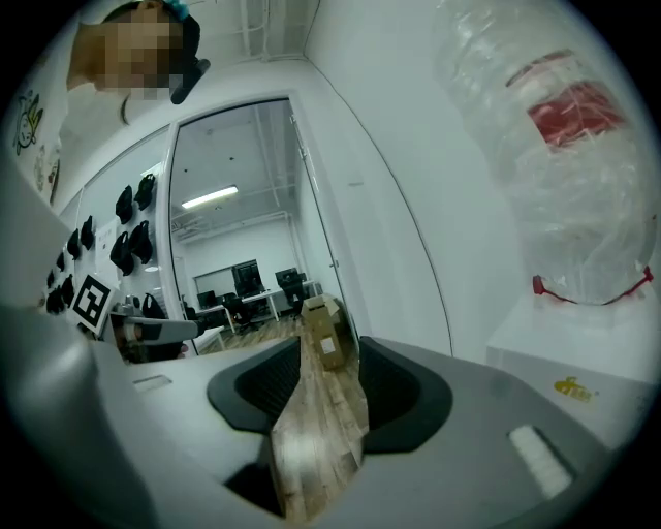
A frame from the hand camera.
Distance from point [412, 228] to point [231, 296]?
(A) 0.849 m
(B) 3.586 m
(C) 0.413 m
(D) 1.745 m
B
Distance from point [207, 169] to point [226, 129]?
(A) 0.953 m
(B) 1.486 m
A
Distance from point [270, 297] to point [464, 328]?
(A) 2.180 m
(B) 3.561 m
B
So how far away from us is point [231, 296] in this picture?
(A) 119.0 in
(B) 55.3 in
A
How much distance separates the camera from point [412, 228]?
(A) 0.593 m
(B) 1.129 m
A
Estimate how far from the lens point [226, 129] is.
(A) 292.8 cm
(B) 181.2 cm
B
